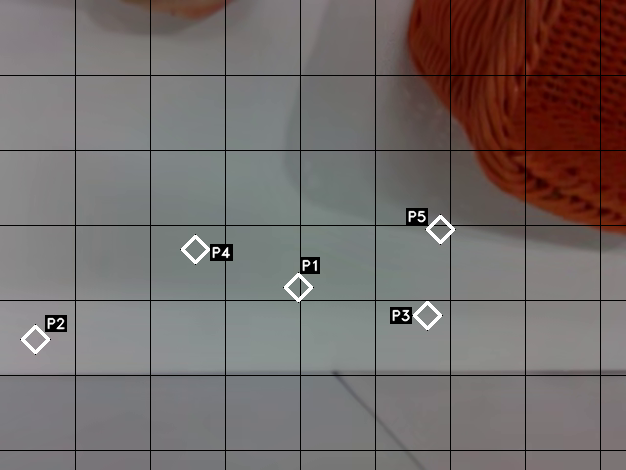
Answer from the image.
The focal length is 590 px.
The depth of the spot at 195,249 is 326 mm.
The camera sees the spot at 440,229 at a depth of 388 mm.
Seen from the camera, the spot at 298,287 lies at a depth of 357 mm.
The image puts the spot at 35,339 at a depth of 313 mm.
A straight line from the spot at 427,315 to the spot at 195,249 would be 169 mm long.
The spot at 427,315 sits 402 mm from the camera.
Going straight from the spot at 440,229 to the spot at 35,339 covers 248 mm.
